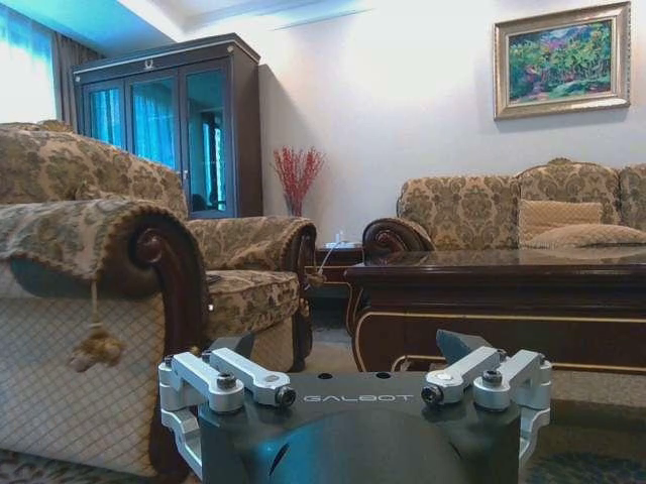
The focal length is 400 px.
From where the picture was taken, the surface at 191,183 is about 3.02 m away.
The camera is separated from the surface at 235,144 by 2.91 m.
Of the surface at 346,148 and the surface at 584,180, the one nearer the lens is the surface at 584,180.
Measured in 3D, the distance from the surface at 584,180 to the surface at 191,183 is 2.65 m.
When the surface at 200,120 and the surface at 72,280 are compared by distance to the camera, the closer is the surface at 72,280.
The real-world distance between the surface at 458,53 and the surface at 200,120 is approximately 1.95 m.
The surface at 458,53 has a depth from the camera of 2.81 m.
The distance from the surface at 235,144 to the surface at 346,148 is 0.83 m.
